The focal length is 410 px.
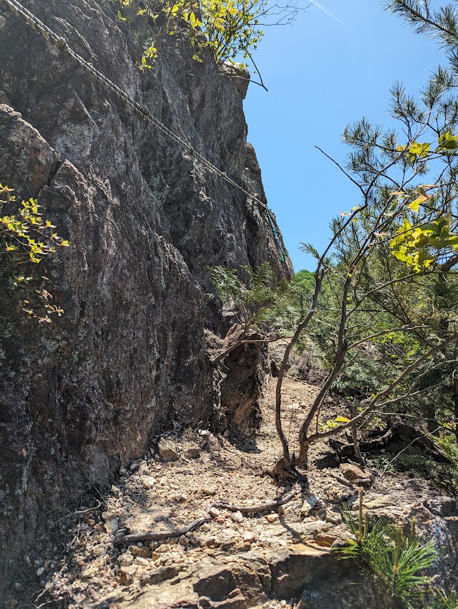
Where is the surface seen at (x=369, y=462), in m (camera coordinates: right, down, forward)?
(1.44, 1.61, 4.15)

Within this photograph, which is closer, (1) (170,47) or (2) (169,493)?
(2) (169,493)

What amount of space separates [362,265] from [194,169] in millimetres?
3348

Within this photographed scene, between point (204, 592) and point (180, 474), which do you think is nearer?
point (204, 592)

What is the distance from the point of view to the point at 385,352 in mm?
5812

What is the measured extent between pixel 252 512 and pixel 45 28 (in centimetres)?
436

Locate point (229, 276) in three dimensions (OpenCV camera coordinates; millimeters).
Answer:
(0, -369, 5266)

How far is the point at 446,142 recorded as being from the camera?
99.7 inches

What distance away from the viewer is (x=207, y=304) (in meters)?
5.79

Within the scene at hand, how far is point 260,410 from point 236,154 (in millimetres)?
5286

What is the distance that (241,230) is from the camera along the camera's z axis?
7.61 m

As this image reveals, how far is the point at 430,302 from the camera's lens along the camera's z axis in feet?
13.6

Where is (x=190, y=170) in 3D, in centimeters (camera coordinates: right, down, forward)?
(-56, -193, 583)

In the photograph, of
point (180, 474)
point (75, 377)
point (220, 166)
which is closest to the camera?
point (75, 377)

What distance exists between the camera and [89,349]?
127 inches

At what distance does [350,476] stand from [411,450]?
1.26m

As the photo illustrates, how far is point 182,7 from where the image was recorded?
576cm

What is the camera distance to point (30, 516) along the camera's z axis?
2.43 m

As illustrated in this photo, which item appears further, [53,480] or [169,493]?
[169,493]

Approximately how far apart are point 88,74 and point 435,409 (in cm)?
503

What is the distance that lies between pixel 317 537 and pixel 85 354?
2190 mm

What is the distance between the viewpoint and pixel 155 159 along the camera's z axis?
5.24 m

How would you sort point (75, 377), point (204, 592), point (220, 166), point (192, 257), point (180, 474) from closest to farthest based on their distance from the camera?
1. point (204, 592)
2. point (75, 377)
3. point (180, 474)
4. point (192, 257)
5. point (220, 166)
